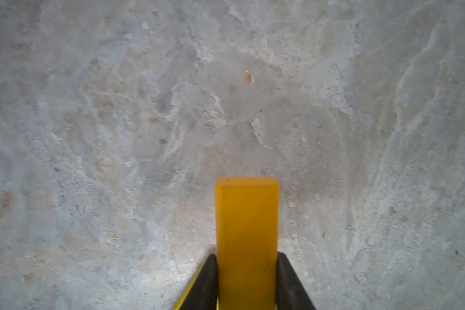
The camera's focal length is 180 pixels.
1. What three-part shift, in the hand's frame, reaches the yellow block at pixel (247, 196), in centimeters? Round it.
Right: 0 cm, up: 4 cm and forward: 0 cm
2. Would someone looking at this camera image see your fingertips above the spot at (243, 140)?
No
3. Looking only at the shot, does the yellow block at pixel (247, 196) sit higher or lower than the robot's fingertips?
Higher
